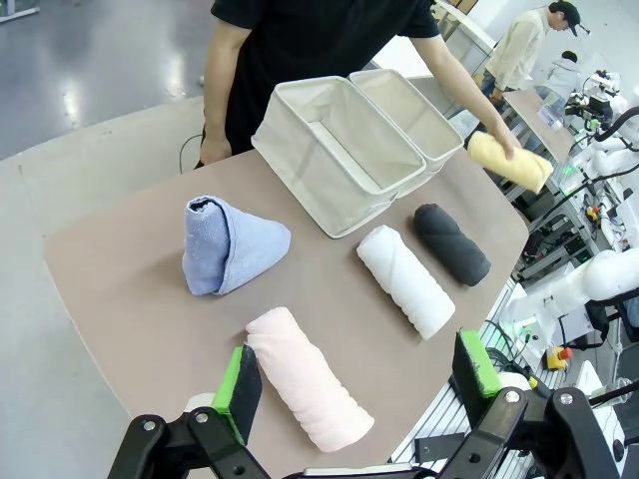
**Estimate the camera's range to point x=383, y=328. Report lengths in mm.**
633 mm.

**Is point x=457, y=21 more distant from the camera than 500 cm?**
No.

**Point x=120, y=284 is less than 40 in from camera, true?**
Yes.

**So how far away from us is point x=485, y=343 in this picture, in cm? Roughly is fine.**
94 cm.

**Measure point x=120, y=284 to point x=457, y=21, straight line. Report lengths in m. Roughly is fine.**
3.90 m.

